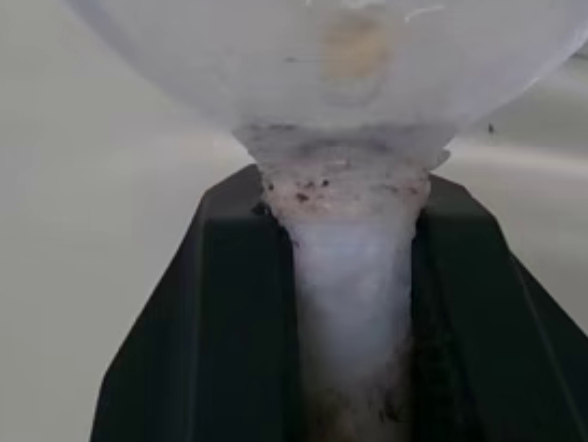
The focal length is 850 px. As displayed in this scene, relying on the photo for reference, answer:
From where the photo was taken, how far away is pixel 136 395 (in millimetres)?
65

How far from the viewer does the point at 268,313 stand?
0.07 m

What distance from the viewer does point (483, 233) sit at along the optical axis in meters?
0.08

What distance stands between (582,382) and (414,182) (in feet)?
0.07

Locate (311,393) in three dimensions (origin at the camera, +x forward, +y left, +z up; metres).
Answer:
(0.072, -0.001, -0.014)

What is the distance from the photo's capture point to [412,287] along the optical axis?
74mm

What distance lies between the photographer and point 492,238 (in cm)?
7.5

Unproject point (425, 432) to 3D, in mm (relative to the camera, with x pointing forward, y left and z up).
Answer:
(70, -10, -16)

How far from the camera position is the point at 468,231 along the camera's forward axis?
0.08 m

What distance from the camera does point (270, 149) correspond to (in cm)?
7.9

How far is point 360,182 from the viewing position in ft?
0.25

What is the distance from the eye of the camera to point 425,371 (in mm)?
70

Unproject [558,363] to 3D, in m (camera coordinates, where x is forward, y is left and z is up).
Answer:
(0.067, -0.020, -0.010)
